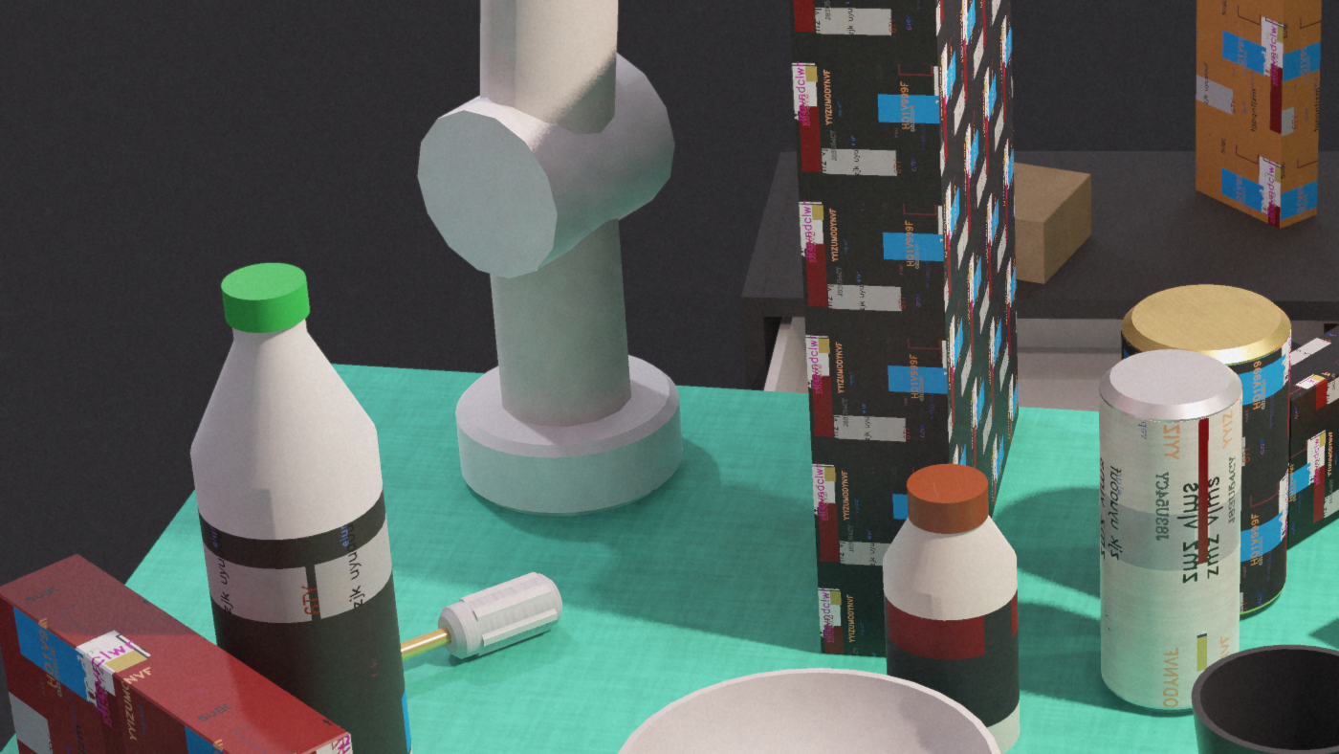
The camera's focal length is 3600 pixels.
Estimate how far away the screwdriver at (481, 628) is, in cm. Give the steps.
Physical size ≈ 2.3 cm
Edges: (470, 595), (489, 650)
Size in pixels = sqrt((489 - 470)^2 + (650 - 595)^2) = 58 px
Distance from the camera = focal length * physical size / size in pixels = 3600 * 2.3 / 58 = 142.8 cm
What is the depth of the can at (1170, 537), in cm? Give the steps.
Physical size ≈ 14.0 cm
Edges: (1170, 349), (1170, 712)
Size in pixels = 712 - 349 = 363 px
Distance from the camera = focal length * physical size / size in pixels = 3600 * 14.0 / 363 = 138.8 cm
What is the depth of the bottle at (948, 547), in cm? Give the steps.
Physical size ≈ 8.8 cm
Edges: (947, 464), (952, 699)
Size in pixels = sqrt((952 - 947)^2 + (699 - 464)^2) = 235 px
Distance from the camera = focal length * physical size / size in pixels = 3600 * 8.8 / 235 = 134.8 cm
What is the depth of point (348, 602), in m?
1.31
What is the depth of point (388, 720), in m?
1.34
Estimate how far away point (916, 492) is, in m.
1.33
